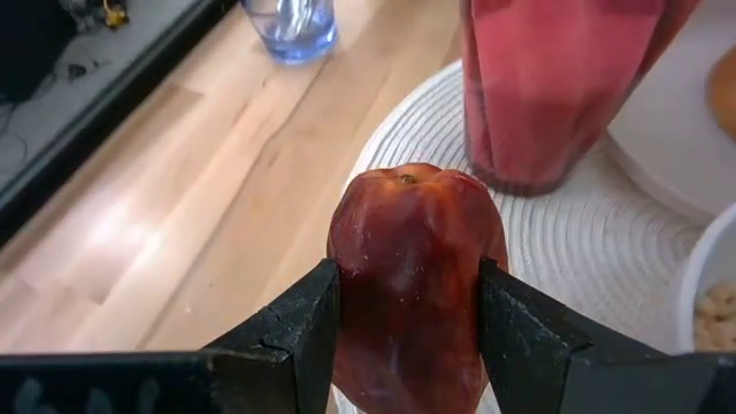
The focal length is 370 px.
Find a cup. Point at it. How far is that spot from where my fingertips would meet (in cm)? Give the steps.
Where the fingertips would meet: pixel (405, 275), depth ≈ 11.0 cm
Cup: pixel (294, 24), depth ≈ 27.0 cm
Forward = object depth − fingertip depth = 27.0 − 11.0 = 16.0 cm
Right of the fingertips ≈ -6.6 cm
Down from the fingertips ≈ -15.5 cm
Straight-line distance = √(forward² + right² + down²) = √(16.0² + (-6.6)² + (-15.5)²) = 23.2 cm
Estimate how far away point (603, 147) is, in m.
0.210
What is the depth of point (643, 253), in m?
0.179
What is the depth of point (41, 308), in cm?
21.5
